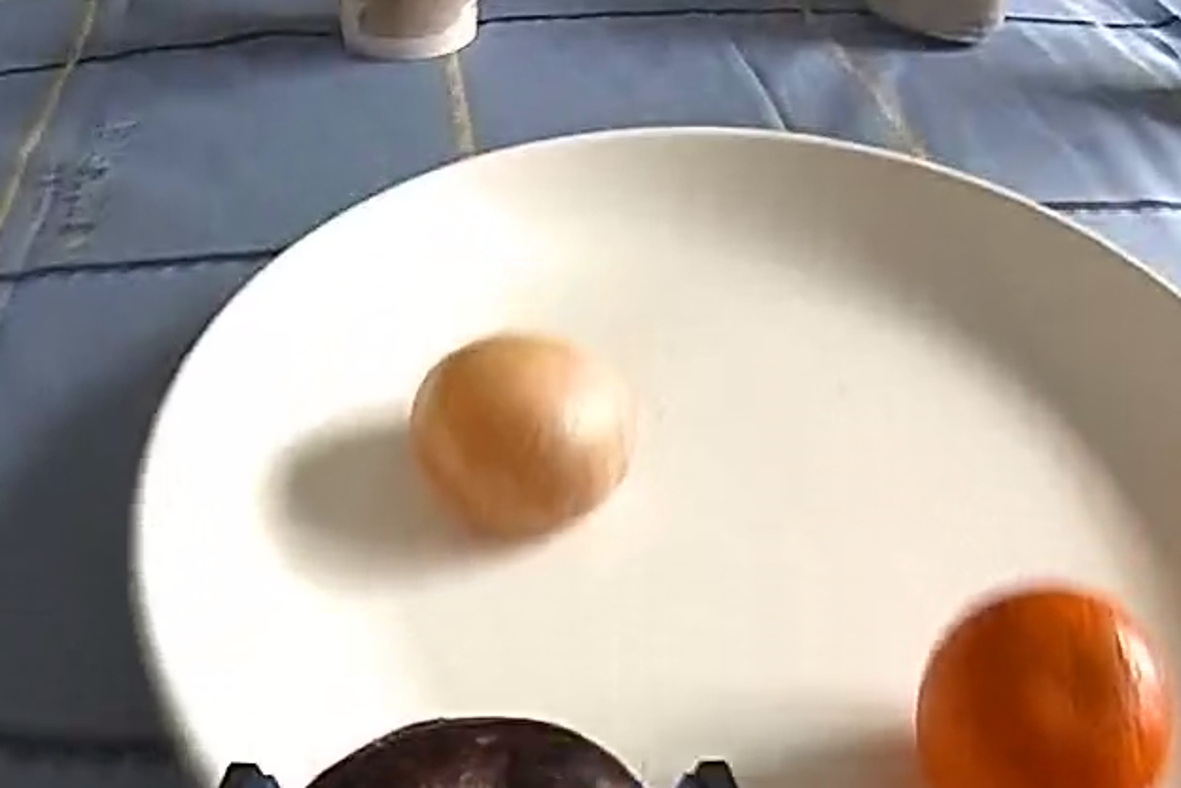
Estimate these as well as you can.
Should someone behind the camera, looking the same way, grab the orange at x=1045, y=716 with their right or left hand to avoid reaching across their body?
Right

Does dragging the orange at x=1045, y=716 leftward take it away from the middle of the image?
No

